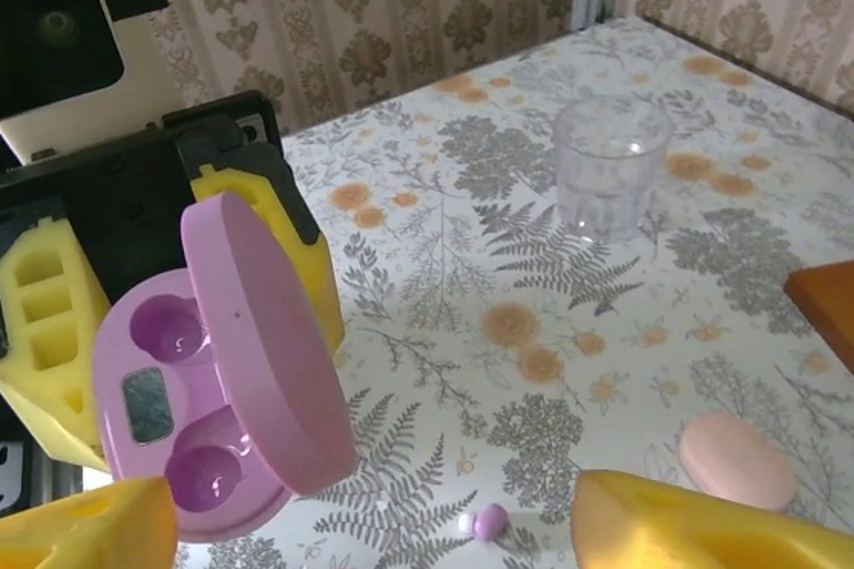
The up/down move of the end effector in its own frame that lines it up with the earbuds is 7.6 inches down.
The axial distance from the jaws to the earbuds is 6.8 inches.
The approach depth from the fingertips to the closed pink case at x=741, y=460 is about 6.9 inches.
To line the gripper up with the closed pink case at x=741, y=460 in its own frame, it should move 7.9 inches right and 6.1 inches down.
